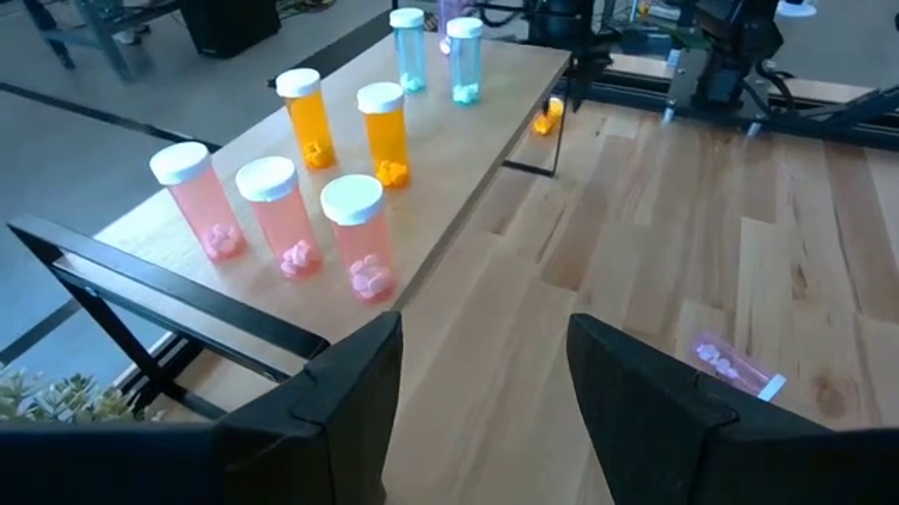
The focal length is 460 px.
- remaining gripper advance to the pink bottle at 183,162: 12.1 cm
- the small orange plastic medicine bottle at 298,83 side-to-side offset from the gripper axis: left by 10.4 cm
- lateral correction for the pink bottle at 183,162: left
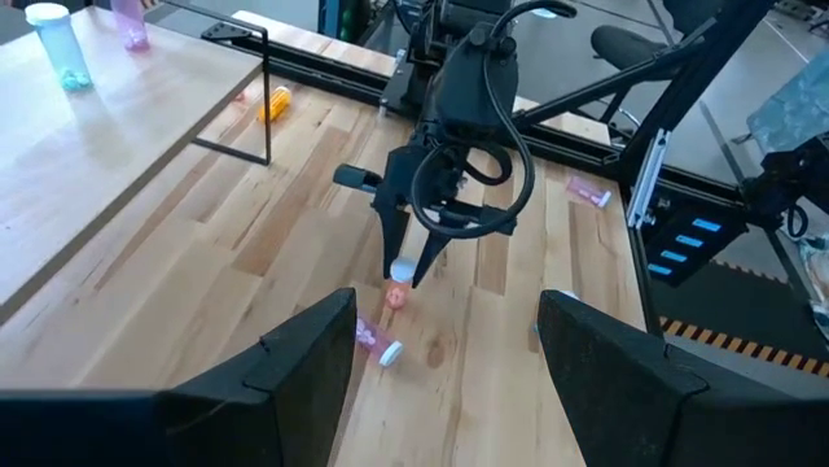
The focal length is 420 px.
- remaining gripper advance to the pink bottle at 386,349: 26.5 cm
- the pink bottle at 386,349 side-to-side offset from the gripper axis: left by 4.2 cm
